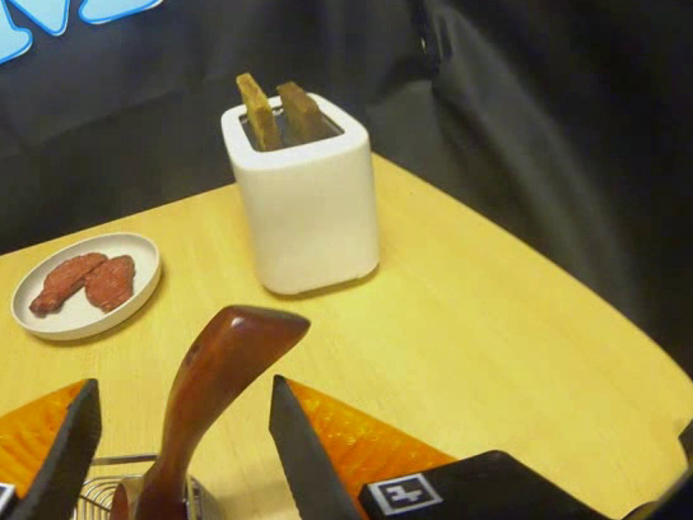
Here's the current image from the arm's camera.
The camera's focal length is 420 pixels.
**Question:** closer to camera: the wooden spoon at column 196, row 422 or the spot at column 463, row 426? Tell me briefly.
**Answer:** Should be the wooden spoon at column 196, row 422.

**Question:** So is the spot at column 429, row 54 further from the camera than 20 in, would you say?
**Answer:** yep

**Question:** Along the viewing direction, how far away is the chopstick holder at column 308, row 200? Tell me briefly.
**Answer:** 12.8 in from the camera.

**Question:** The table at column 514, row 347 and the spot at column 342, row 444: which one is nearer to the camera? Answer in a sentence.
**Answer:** The spot at column 342, row 444 is closest.

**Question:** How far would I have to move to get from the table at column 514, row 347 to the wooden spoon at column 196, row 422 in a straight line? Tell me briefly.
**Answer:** Straight line: 10.9 in.

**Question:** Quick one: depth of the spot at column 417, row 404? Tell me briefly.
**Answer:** 11.4 in, roughly.

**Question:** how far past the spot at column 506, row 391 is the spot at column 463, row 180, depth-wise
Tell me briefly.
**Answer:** by 21.6 in

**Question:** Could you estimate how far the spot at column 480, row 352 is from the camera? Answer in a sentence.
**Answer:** Its depth is about 12.8 in.

